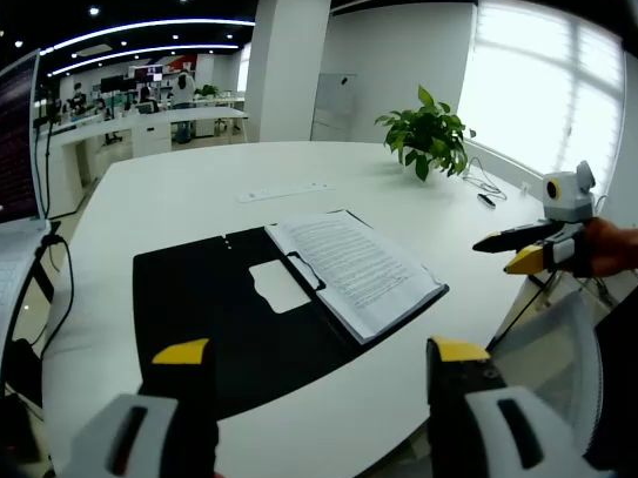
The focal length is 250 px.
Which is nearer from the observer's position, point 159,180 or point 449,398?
point 449,398

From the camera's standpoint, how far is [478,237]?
603 mm

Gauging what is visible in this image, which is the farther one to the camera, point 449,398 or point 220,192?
point 220,192

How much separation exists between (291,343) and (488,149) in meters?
2.556

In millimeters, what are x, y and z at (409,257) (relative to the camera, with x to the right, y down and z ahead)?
(175, 37, 456)

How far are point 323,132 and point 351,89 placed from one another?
35.02 inches

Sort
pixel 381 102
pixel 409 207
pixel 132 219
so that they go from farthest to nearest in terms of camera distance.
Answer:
pixel 381 102, pixel 409 207, pixel 132 219

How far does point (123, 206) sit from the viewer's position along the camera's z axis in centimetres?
49.3

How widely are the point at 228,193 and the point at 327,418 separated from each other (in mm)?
569

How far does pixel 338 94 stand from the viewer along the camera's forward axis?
307.2 centimetres

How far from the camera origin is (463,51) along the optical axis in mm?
1678

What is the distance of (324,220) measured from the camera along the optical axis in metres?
0.540

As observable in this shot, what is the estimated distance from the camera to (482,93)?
175.3cm

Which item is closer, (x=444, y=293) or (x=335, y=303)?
(x=335, y=303)

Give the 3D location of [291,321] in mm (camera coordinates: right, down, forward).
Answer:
(-36, 111, 320)

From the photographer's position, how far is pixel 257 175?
0.745 meters

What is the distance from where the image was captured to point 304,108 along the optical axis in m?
2.841

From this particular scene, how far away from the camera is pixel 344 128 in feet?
10.776

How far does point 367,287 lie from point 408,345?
114 millimetres

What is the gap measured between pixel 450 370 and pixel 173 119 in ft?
8.518

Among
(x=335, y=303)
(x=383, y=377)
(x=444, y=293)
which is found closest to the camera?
(x=383, y=377)

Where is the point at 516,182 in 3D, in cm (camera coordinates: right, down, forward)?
(186.3, -51.3, 174.2)

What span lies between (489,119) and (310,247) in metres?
2.482
